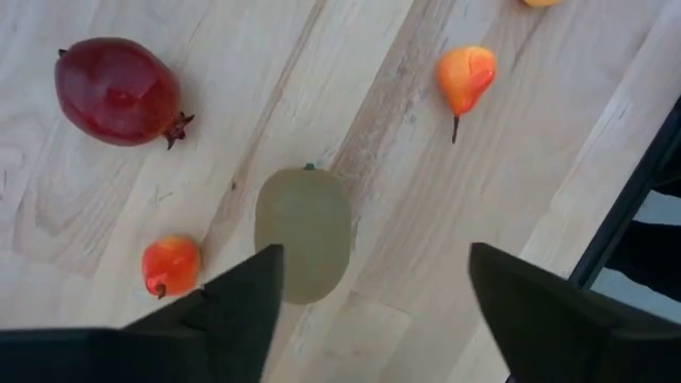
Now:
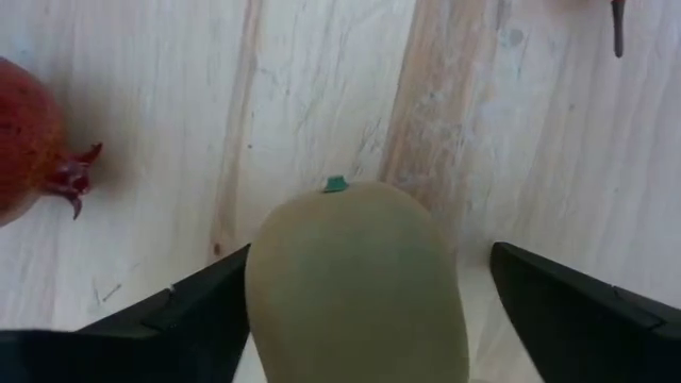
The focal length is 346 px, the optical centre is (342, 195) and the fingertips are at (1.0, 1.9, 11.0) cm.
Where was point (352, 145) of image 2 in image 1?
[320, 149]
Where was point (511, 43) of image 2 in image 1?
[410, 121]
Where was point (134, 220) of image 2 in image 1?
[192, 159]
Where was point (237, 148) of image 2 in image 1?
[259, 136]
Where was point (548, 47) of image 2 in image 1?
[427, 128]
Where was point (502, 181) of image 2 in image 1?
[391, 188]
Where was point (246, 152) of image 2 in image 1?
[263, 139]
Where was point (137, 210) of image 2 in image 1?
[196, 154]
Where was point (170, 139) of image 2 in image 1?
[225, 121]
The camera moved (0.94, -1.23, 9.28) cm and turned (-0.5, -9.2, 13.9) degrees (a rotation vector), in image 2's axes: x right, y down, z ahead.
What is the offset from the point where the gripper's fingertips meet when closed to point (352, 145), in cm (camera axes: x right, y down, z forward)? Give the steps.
In image 1: (320, 149)
Lens distortion: small, but the parallax is too slight for a reliable depth
Depth: about 10.3 cm
Right of the camera = (x - centre x) * depth / focal length = (352 - 342) * 10.3 / 346 = 0.3 cm
Down from the camera = (y - centre y) * depth / focal length = (145 - 195) * 10.3 / 346 = -1.5 cm
From the fingertips = (right, down, depth) - fingertips = (0.3, -1.5, 10.3) - (1.0, 1.9, 11.0) = (-0.7, -3.4, -0.7) cm
Between the fingers? no
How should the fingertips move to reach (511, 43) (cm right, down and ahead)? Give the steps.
In image 1: (410, 121)
Lens distortion: small
Corrected for the turn = (410, 121) rotated by (0.5, 9.2, -13.9) degrees = (448, 93)
Disparity in x = 448 - 511 = -63 px
Pixels from centre = 448 - 342 = 106 px
Depth = (focal length * move right - pixels from centre * move ahead) / disparity = (346 * 0.94 - 106 * 9.28) / (-63) = (325.24 - 983.68) / (-63) = -658.44 / (-63) = 10.5 cm
Right of the camera = (x - centre x) * depth / focal length = (511 - 342) * 10.5 / 346 = 5.1 cm
Down from the camera = (y - centre y) * depth / focal length = (43 - 195) * 10.5 / 346 = -4.6 cm
From the fingertips = (right, down, depth) - fingertips = (5.1, -4.6, 10.5) - (1.0, 1.9, 11.0) = (4.1, -6.5, -0.5) cm
Between the fingers? no
